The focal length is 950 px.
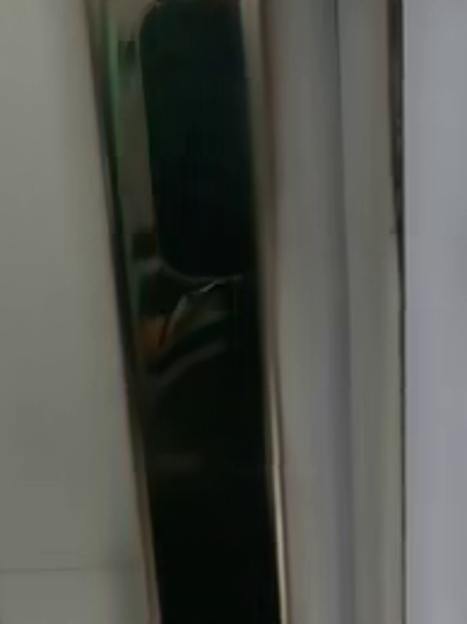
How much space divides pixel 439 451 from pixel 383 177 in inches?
1.19

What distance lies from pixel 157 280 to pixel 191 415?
11mm

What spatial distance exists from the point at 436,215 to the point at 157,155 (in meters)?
0.037

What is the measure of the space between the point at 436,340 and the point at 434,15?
3.1 cm

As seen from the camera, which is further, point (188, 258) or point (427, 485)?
point (427, 485)

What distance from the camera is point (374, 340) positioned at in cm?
9.3

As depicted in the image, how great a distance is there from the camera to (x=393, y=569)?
103 mm

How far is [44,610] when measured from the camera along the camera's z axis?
11.3 cm

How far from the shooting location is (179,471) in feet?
0.237

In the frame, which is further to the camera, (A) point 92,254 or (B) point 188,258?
(A) point 92,254

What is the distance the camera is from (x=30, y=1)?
9.6cm

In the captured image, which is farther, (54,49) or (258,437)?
(54,49)

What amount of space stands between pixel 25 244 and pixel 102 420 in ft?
0.069

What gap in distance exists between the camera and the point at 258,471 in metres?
0.072

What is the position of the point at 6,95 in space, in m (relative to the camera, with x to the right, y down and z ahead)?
(-0.023, -0.022, 0.099)

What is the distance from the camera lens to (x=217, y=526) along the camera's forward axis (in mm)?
73

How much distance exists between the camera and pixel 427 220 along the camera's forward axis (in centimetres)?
9.4

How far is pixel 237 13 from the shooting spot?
0.064 metres

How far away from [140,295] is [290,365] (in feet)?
0.041

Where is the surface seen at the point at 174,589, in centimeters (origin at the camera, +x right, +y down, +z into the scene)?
(-0.5, 2.2, 7.5)

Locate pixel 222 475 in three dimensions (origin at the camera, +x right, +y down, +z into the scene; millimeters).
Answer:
(-1, 13, 72)
